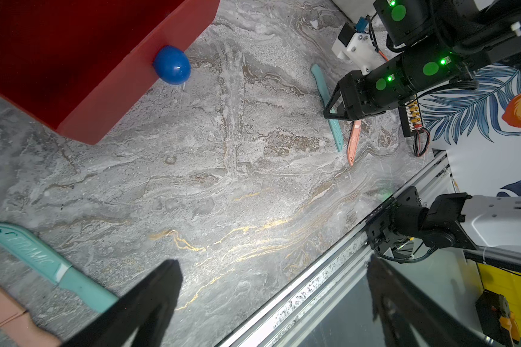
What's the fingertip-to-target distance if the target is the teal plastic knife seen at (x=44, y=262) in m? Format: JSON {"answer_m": 0.275}
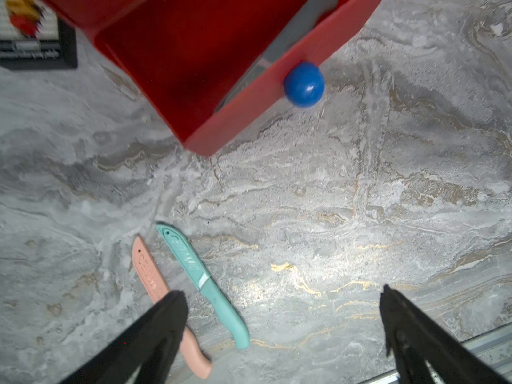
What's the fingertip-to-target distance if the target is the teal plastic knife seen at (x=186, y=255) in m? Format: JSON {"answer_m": 0.201}
